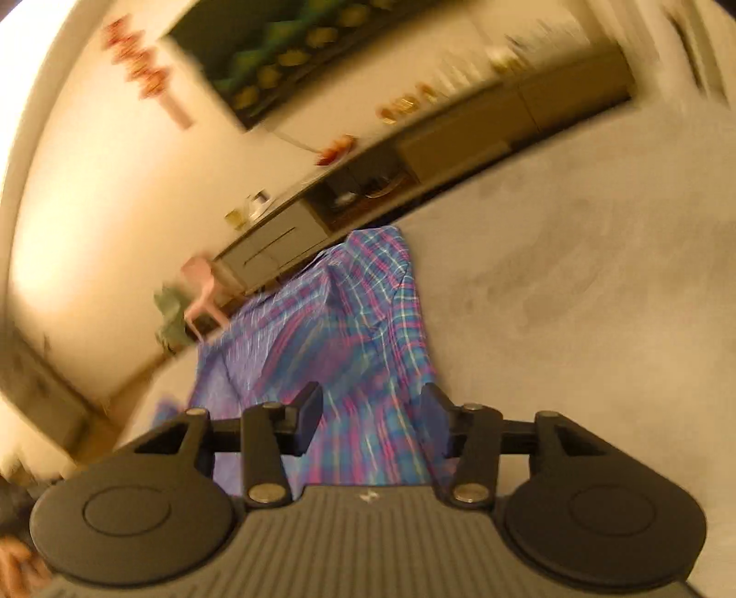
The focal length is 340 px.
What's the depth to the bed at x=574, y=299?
8.0 inches
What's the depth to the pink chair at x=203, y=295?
84.3 inches
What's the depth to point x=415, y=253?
14.8 inches
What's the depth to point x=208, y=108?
61.0 inches
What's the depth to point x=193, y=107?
60.6 inches
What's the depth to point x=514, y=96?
45.1 inches
